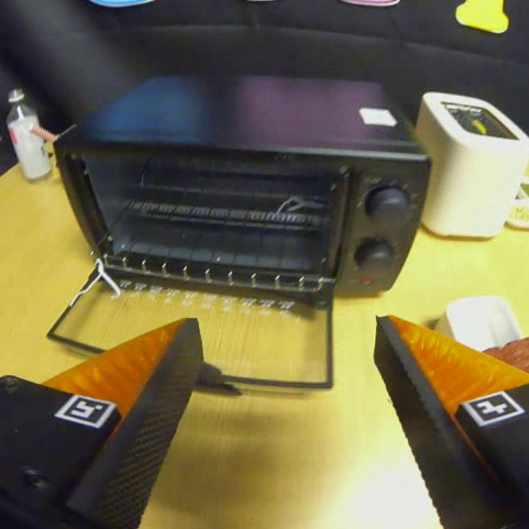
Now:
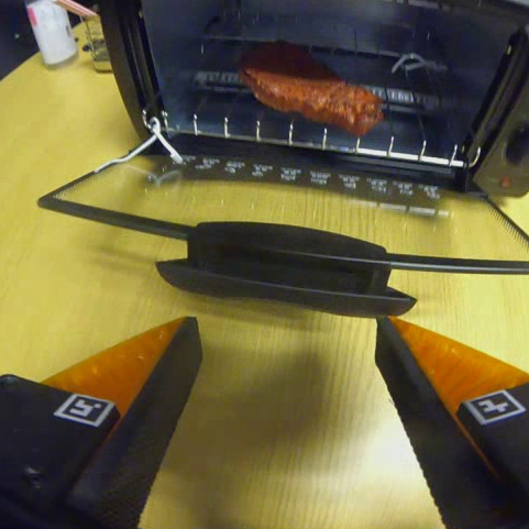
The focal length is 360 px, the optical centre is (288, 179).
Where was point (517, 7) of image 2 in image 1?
[333, 157]
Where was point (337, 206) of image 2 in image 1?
[231, 317]
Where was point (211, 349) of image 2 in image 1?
hidden
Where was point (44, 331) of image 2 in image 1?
hidden
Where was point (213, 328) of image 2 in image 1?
hidden
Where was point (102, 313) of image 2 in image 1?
hidden
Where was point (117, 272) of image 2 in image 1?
[79, 348]
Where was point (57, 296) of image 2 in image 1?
[38, 362]
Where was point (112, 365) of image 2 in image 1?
on the gripper
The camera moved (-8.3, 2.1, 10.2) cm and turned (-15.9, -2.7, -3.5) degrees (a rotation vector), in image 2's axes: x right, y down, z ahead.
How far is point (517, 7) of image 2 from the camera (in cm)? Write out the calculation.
Match in image 1: (333, 157)
Lens distortion: too large to triangulate
Depth ≈ 14.8 cm
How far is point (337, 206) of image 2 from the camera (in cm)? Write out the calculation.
Match in image 1: (231, 317)
Lens distortion: too large to triangulate
Depth ≈ 27.4 cm
